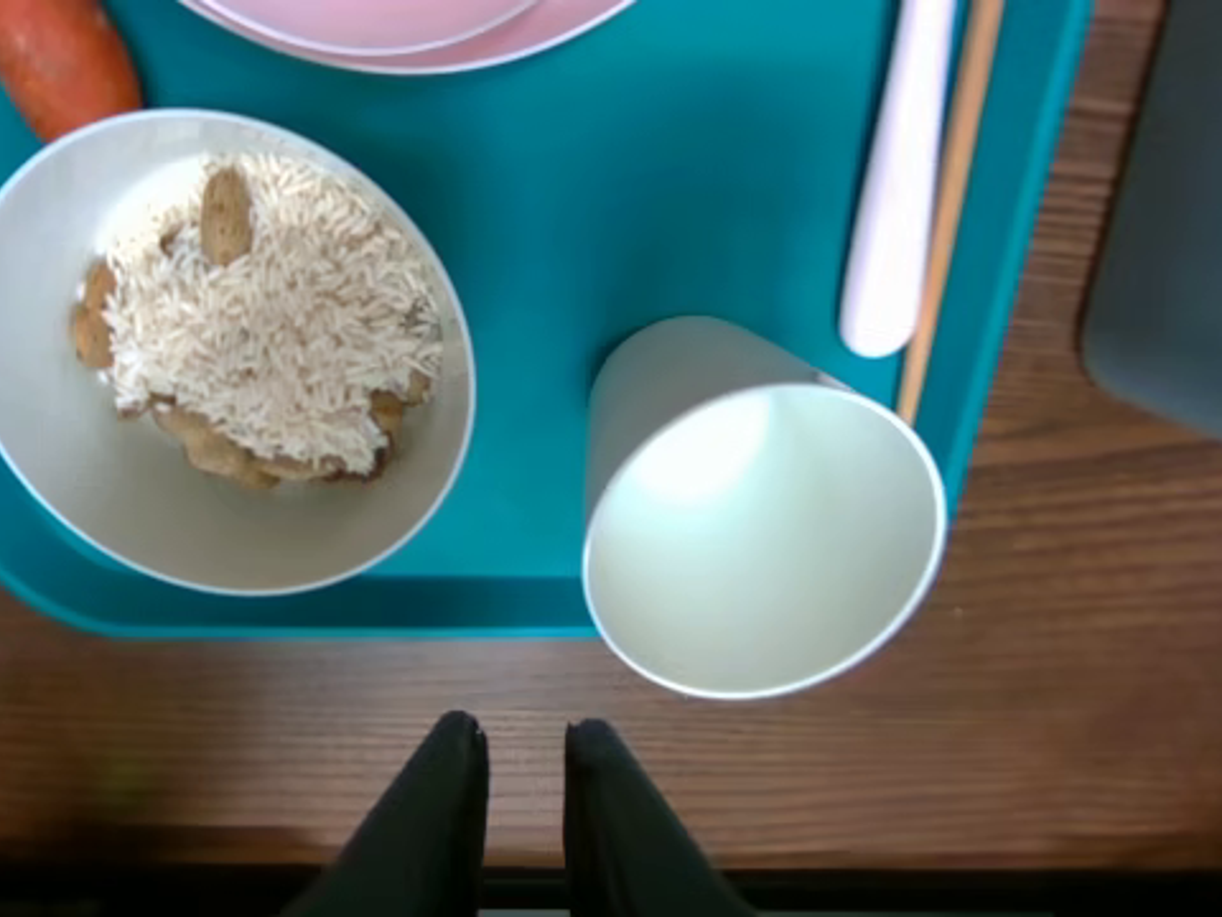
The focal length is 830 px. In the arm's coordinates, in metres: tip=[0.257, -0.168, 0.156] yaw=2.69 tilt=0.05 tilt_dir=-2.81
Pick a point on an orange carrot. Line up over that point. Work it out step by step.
Orange carrot: pixel (47, 39)
Where the gripper would land: (503, 352)
Offset right in the image ≈ -0.101 m
Offset up in the image ≈ 0.080 m
Image right, in the arm's axes = (cos(yaw), sin(yaw)) = (cos(2.69), sin(2.69)) = (-0.900, 0.436)
Image up, in the arm's axes = (-sin(yaw), cos(yaw)) = (-0.436, -0.900)
Move = offset right × image right + offset up × image up = -0.101 × (-0.900, 0.436) + 0.080 × (-0.436, -0.900) = (0.056, -0.116) m
Goal = tip + move = (0.257, -0.168) + (0.056, -0.116) = (0.313, -0.284) m
Distance to move = √(0.056² + (-0.116)²) = 0.129 m
Lined up already (within 0.02 m)? 0.129 ≥ 0.02, so no
